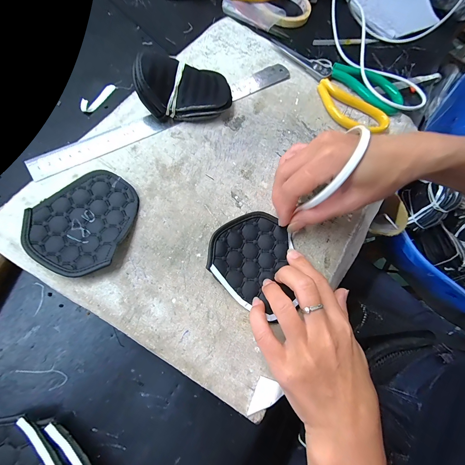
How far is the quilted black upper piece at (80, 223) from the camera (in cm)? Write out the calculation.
Edge pixels: (30, 257), (137, 194)
Actual span ≈ 11.7 cm
Span in pixels = √((137 − 30)² + (257 − 194)²) = 124 px
Focal length ≈ 240 px
Depth = focal length × actual span ÷ span in pixels = 240 × 11.7 ÷ 124 = 22.6 cm
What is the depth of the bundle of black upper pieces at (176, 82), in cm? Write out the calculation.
Edge pixels: (131, 73), (230, 106)
Actual span ≈ 11.7 cm
Span in pixels = √((230 − 131)² + (106 − 73)²) = 104 px
Depth = focal length × actual span ÷ span in pixels = 240 × 11.7 ÷ 104 = 27.0 cm
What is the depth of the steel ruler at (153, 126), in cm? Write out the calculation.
Edge pixels: (29, 172), (288, 71)
Actual span ≈ 32.4 cm
Span in pixels = √((288 − 29)² + (172 − 71)²) = 278 px
Depth = focal length × actual span ÷ span in pixels = 240 × 32.4 ÷ 278 = 28.0 cm
